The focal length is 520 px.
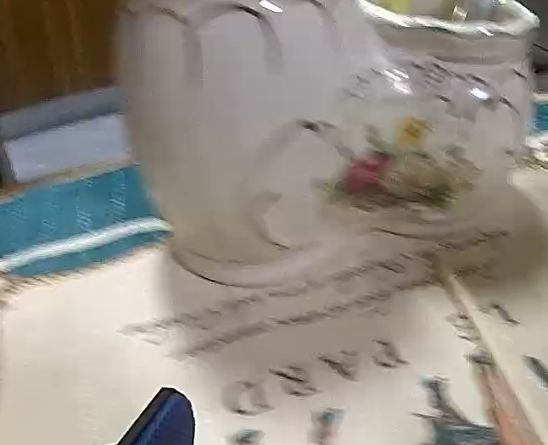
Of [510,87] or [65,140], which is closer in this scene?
[510,87]

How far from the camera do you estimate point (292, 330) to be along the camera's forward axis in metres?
0.189

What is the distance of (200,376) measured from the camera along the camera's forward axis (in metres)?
0.176

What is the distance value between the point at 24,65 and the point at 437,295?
5.199 feet

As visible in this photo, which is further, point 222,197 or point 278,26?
point 222,197

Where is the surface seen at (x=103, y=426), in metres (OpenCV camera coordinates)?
(-0.061, 0.066, 0.161)

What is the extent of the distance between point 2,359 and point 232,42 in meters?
0.148

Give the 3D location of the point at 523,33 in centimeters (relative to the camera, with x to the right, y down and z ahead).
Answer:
(9.1, -7.4, 17.2)

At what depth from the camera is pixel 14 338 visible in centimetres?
19.5

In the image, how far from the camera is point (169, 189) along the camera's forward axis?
184 millimetres

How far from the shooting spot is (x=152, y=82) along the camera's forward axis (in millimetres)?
159

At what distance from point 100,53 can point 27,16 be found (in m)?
0.270

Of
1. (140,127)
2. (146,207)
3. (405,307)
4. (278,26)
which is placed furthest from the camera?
(146,207)

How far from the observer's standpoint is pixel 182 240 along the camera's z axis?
209mm

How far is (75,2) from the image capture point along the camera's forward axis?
136.9 centimetres

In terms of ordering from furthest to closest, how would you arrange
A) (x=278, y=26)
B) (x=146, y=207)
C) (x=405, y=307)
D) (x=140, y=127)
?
(x=146, y=207) > (x=405, y=307) > (x=140, y=127) > (x=278, y=26)

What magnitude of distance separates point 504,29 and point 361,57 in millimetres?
55

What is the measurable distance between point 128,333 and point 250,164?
8.2 centimetres

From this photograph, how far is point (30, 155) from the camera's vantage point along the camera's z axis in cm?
146.6

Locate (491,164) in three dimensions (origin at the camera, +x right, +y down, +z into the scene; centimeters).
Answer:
(8.6, -2.4, 19.6)

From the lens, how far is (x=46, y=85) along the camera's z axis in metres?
1.490

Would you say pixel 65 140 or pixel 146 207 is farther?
pixel 65 140

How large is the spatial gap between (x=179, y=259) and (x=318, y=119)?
94 mm
